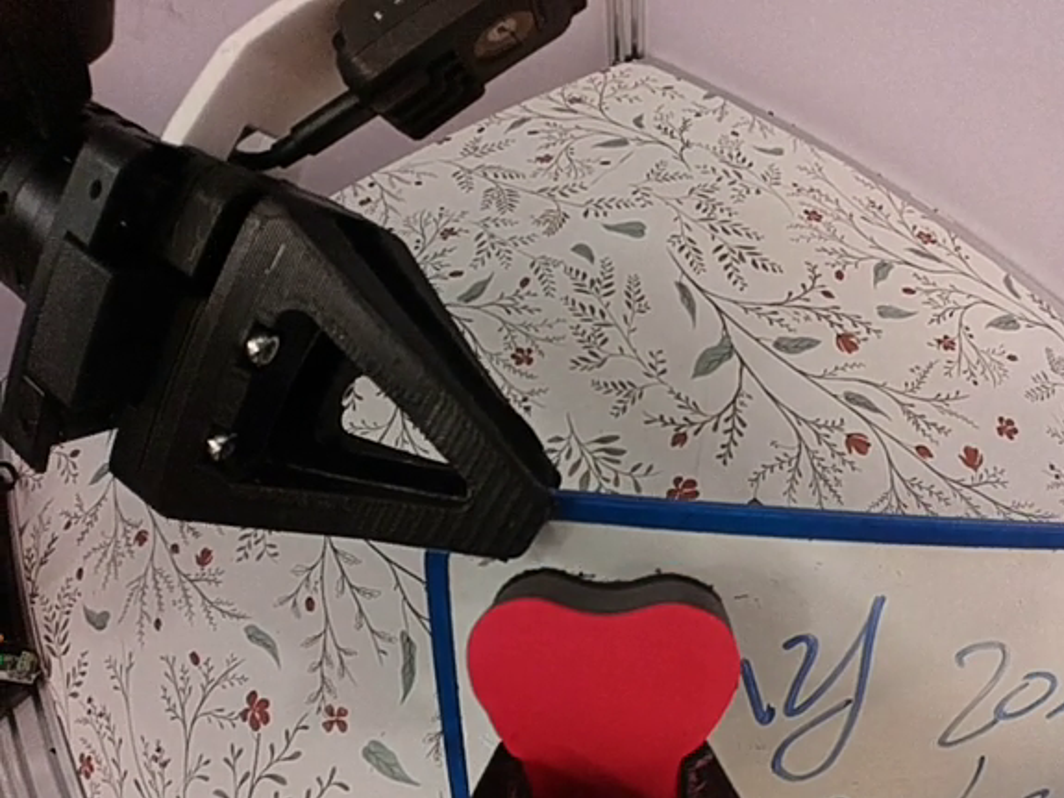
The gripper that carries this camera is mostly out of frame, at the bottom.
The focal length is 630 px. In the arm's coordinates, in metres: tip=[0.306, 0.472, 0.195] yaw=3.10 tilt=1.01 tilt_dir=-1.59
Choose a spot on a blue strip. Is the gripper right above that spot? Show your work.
Blue strip: at (441, 576)
Going straight down, the gripper lands at: (603, 762)
Error right in the image: about -0.037 m
Error up in the image: about 0.043 m
Image right, in the arm's axes = (cos(yaw), sin(yaw)) = (cos(3.10), sin(3.10)) = (-0.999, 0.042)
Image up, in the arm's axes = (-sin(yaw), cos(yaw)) = (-0.042, -0.999)
Move = error right * image right + error up * image up = -0.037 * (-0.999, 0.042) + 0.043 * (-0.042, -0.999) = (0.035, -0.045) m
Goal = tip + move = (0.306, 0.472) + (0.035, -0.045) = (0.341, 0.427) m
Distance to move = sqrt(0.035^2 + (-0.045)^2) = 0.057 m
Lined up (within 0.02 m)? 0.057 >= 0.02, so no
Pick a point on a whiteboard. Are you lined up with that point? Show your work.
Whiteboard: at (955, 715)
Going straight down, the gripper lands at: (603, 762)
Error right in the image: about 0.089 m
Error up in the image: about 0.004 m
Image right, in the arm's axes = (cos(yaw), sin(yaw)) = (cos(3.10), sin(3.10)) = (-0.999, 0.042)
Image up, in the arm's axes = (-sin(yaw), cos(yaw)) = (-0.042, -0.999)
Move = error right * image right + error up * image up = 0.089 * (-0.999, 0.042) + 0.004 * (-0.042, -0.999) = (-0.089, 0.000) m
Goal = tip + move = (0.306, 0.472) + (-0.089, 0.000) = (0.217, 0.472) m
Distance to move = sqrt((-0.089)^2 + 0.000^2) = 0.089 m
Lined up (within 0.02 m)? 0.089 >= 0.02, so no
